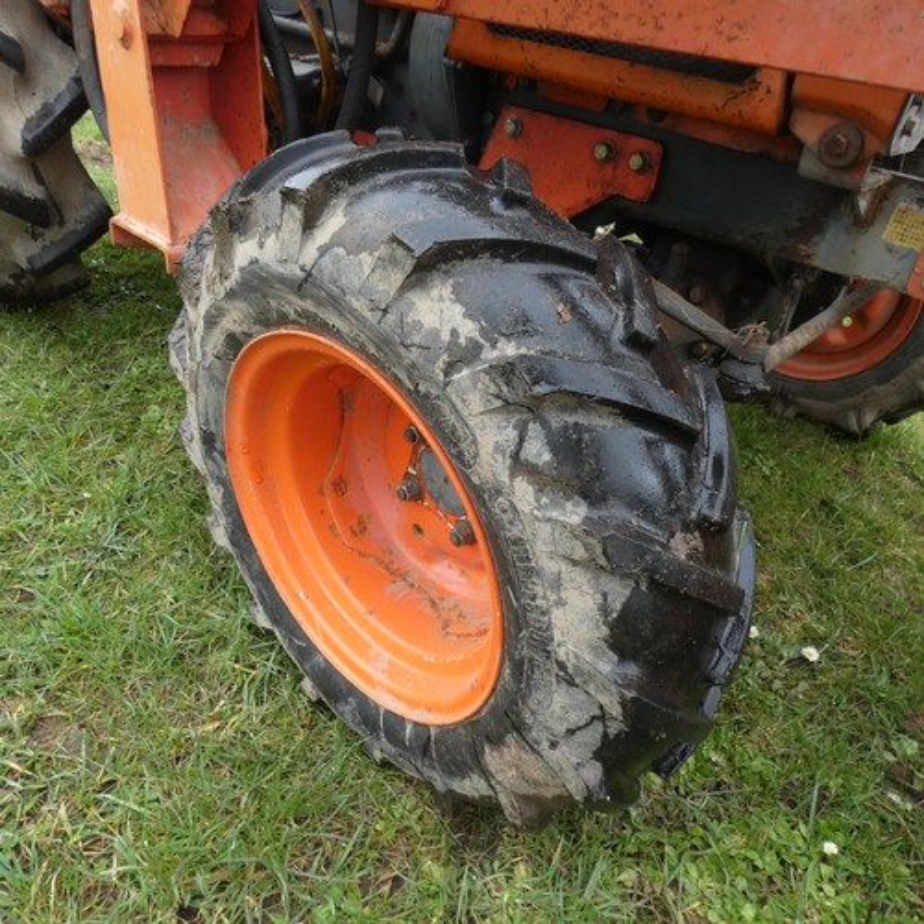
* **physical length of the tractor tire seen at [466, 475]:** 1.8 feet
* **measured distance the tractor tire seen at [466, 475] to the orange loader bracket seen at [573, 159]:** 1.3 feet
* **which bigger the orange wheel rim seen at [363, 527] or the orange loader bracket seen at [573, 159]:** the orange wheel rim
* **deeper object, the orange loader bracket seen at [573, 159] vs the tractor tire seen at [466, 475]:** the orange loader bracket
